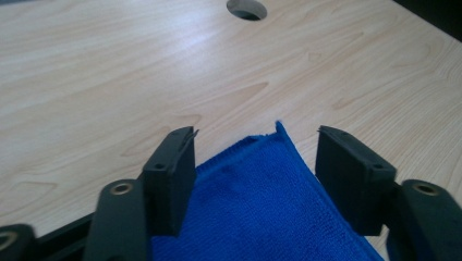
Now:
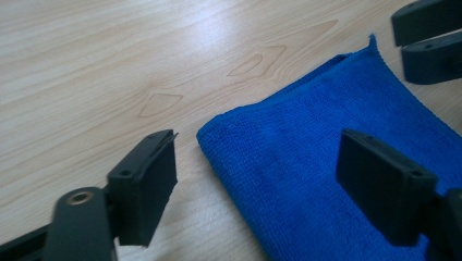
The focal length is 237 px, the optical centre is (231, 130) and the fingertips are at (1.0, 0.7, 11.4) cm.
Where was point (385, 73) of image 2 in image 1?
[296, 160]
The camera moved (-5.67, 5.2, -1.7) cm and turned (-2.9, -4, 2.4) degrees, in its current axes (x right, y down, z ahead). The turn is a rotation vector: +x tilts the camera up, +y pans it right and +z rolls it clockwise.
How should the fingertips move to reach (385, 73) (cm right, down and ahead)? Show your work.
In image 1: (296, 160)
Lens distortion: small
With the camera's turn undone = (296, 160) rotated by (2.9, 4, -2.4) degrees = (315, 145)
Disparity in y = 145 - 73 = 72 px
Pixels from centre = 145 - 130 = 15 px
Depth = (focal length × move down - pixels from centre × move ahead) / disparity = (237 × 5.2 - 15 × (-1.7)) / 72 = (1232.4 - (-25.5)) / 72 = 1257.9 / 72 = 17.5 cm
Right of the camera ≈ 11.5 cm
Down from the camera ≈ -4.3 cm
From the fingertips = (right, down, depth) - fingertips = (11.5, -4.3, 17.5) - (1.0, 0.7, 11.4) = (10.5, -5.0, 6.1) cm
Between the fingers? no
